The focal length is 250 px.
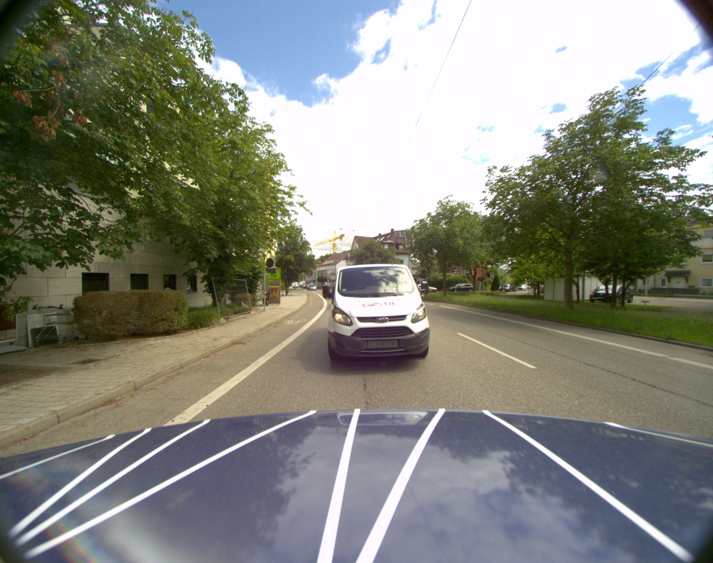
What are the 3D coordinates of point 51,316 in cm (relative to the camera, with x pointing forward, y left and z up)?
(672, 823, -86)

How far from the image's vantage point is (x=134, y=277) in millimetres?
9523

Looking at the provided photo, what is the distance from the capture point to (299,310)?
16.4 m

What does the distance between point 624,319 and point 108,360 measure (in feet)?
53.2

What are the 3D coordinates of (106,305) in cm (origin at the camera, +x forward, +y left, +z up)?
(722, 725, -62)

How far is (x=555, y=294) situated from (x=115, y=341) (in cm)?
2686

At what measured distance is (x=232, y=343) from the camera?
7473mm

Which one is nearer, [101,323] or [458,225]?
[101,323]

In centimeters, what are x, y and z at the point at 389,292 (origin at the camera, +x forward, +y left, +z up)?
(622, -79, -19)

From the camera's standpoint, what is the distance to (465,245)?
895 inches

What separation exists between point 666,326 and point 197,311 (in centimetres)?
1673

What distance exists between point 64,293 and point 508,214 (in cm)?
1509

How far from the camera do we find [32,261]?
377cm

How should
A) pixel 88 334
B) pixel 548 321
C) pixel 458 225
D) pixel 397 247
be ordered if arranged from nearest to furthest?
pixel 88 334
pixel 548 321
pixel 458 225
pixel 397 247

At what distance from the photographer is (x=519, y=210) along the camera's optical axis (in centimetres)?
985

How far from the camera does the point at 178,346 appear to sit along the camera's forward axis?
285 inches

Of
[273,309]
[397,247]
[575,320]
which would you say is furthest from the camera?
[397,247]

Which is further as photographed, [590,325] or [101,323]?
[590,325]

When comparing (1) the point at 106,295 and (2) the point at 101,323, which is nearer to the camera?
(2) the point at 101,323

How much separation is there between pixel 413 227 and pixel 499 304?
32.7 ft

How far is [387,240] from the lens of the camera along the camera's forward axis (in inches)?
2098

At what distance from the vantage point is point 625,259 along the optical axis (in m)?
9.78

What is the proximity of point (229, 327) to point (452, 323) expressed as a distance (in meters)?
9.10
